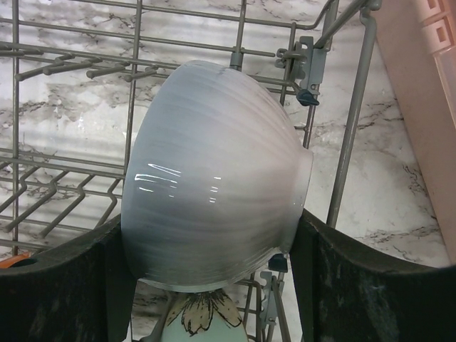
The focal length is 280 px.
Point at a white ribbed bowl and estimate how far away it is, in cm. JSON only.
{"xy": [217, 178], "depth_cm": 9.9}
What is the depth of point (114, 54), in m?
0.282
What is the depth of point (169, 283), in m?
0.109
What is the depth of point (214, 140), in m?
0.101
